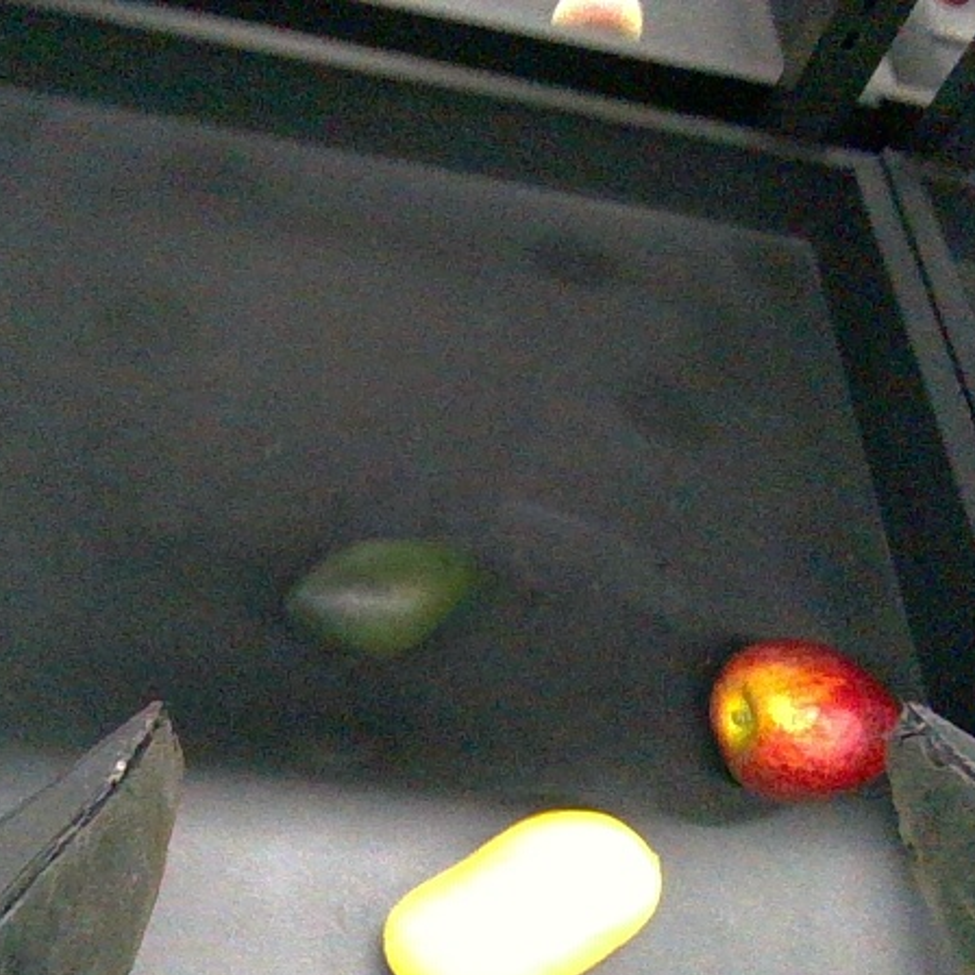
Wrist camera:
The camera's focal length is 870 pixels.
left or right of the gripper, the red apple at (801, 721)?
right
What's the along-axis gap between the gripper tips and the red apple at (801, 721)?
214 mm
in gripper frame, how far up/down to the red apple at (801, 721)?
down 194 mm
